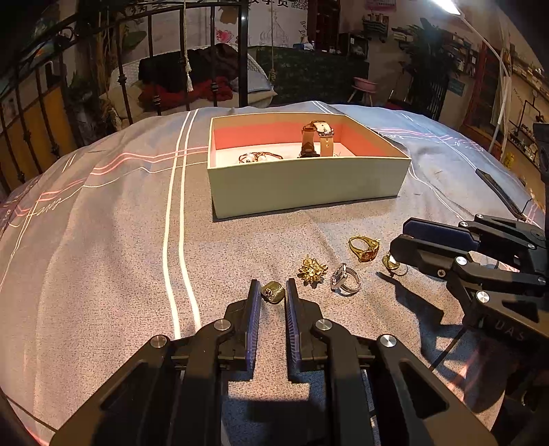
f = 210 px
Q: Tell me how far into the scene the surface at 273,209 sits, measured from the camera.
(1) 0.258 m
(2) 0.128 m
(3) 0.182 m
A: 3
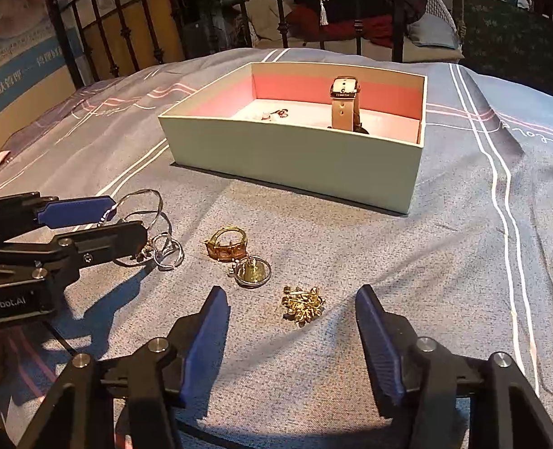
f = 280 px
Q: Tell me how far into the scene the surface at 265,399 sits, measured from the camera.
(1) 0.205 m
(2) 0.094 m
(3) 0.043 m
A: 2
